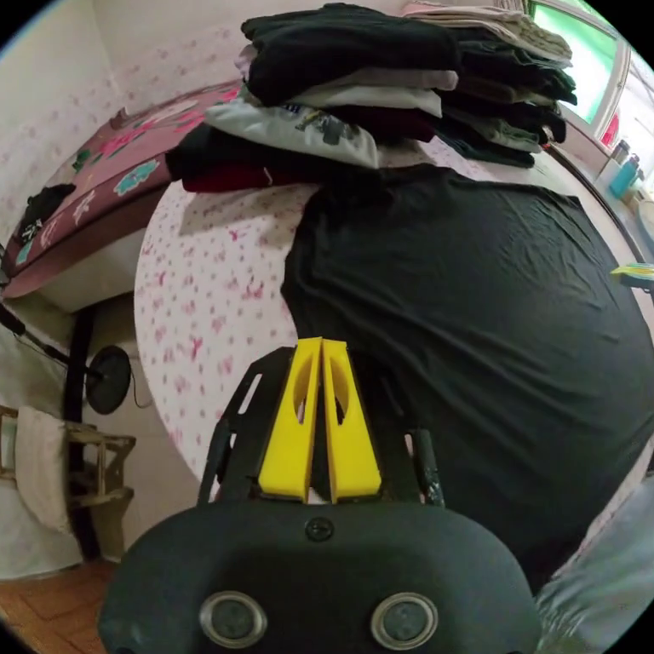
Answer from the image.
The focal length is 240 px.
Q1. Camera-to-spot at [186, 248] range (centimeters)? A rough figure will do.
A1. 28cm.

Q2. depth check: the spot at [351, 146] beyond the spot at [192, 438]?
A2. Yes.

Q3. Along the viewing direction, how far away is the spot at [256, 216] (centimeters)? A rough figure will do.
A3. 30cm.

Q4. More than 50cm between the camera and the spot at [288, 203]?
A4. No.

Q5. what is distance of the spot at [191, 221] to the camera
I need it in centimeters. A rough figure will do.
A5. 31cm.

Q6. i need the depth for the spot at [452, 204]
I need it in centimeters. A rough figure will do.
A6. 31cm.

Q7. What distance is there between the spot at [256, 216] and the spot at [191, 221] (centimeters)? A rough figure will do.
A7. 11cm.

